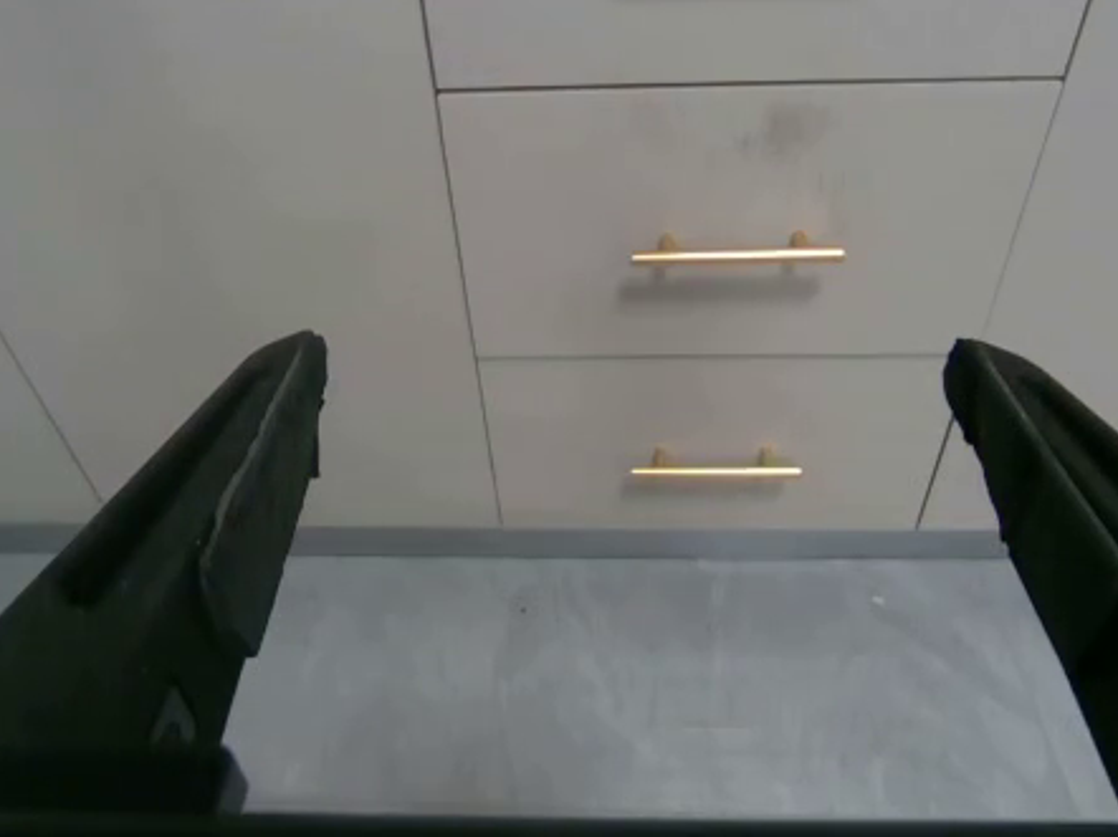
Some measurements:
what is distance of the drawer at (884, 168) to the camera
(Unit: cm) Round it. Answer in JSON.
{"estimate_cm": 60}

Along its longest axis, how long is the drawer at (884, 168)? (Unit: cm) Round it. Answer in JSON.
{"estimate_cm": 43}

